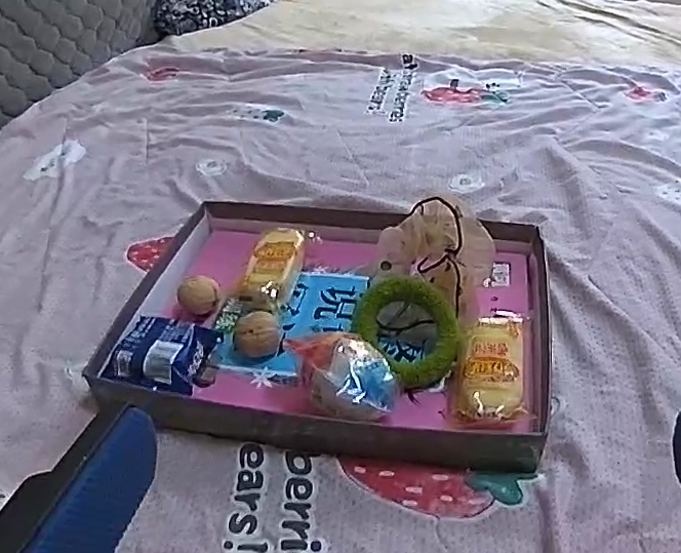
(1) the depth at the surface at x=346, y=282? In cm, please. Roughly is fine.
Solution: Roughly 51cm from the viewpoint.
(2) Which is closer: the surface at x=88, y=170, the surface at x=3, y=364?
Solution: The surface at x=3, y=364 is nearer.
(3) Would you say the surface at x=613, y=150 sits under 40cm away from the camera? (Y/N)
Solution: N
(4) What depth does the camera see the surface at x=553, y=433 at? In cm, please. Roughly is fine.
Solution: Somewhere near 37cm.
(5) So how far is the surface at x=3, y=364 from the surface at x=88, y=170? In cm, please. Roughly is fine.
Solution: Around 31cm.
(6) From where this photo was taken, how far away is the surface at x=547, y=119? In cm, please. Roughly is fine.
Solution: It's 74cm away.
(7) The surface at x=547, y=119 is how far from the surface at x=346, y=282? In cm, please. Roughly is fine.
Solution: About 39cm, straight-line.
(8) Would the surface at x=301, y=545 be more than 60cm from the camera in this shot? (Y/N)
Solution: N
